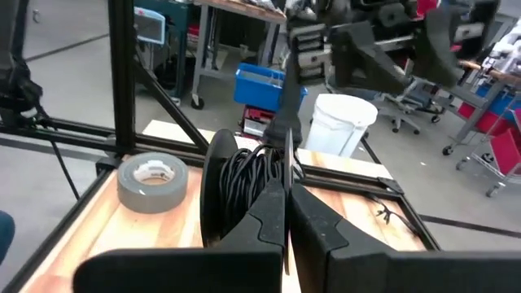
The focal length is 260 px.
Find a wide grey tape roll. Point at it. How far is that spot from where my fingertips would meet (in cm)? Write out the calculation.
Where the fingertips would meet: at (287, 193), depth ~ 10.9 cm
Wide grey tape roll: at (152, 173), depth ~ 56.3 cm
Ahead = object depth - fingertip depth = 56.3 - 10.9 = 45.4 cm
Right of the fingertips ~ -24.4 cm
Down from the fingertips ~ 3.6 cm
Total distance = sqrt(ahead**2 + right**2 + down**2) = sqrt(45.4**2 + (-24.4)**2 + 3.6**2) = 51.7 cm
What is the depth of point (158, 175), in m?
0.571
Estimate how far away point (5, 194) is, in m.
1.304
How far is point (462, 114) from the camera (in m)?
3.104
